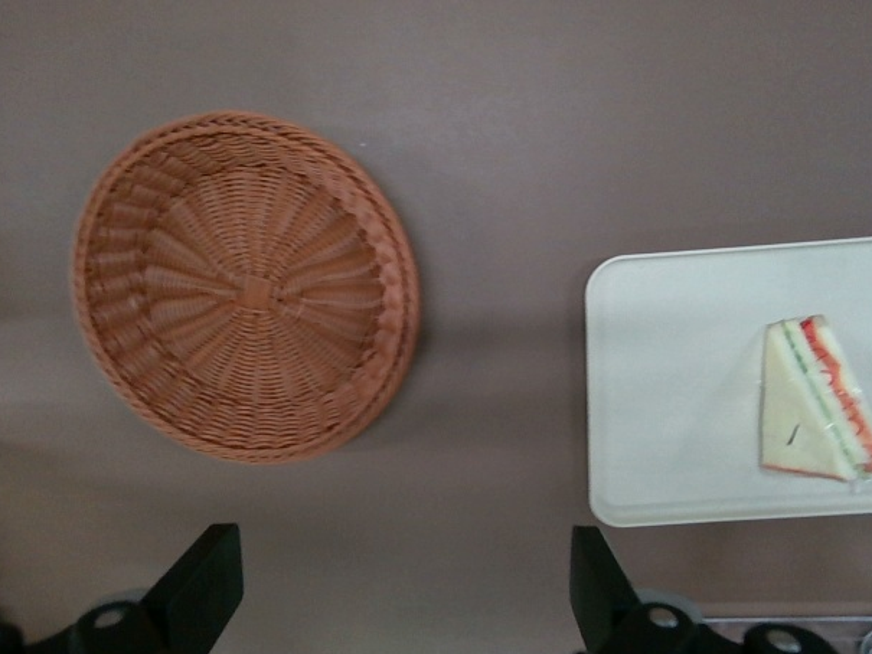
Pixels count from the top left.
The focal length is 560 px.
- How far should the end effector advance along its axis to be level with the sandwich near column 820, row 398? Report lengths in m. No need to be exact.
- 0.30 m in the pointing direction.
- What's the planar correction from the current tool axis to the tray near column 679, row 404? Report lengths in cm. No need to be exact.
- The alignment correction needed for the tray near column 679, row 404 in the tool frame is 23 cm to the right and 6 cm down.
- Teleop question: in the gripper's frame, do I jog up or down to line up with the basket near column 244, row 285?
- In the end effector's frame, pointing straight at the basket near column 244, row 285 requires the gripper to move up.
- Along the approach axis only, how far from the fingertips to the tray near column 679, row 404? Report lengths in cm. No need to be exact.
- 36 cm.
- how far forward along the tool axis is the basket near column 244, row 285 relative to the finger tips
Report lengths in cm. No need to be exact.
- About 35 cm, forward only.
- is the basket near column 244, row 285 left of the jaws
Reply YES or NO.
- YES
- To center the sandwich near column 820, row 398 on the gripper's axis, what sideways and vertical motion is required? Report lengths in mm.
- To center the sandwich near column 820, row 398 on the tool axis, the gripper moves 323 mm to the right and 35 mm down.
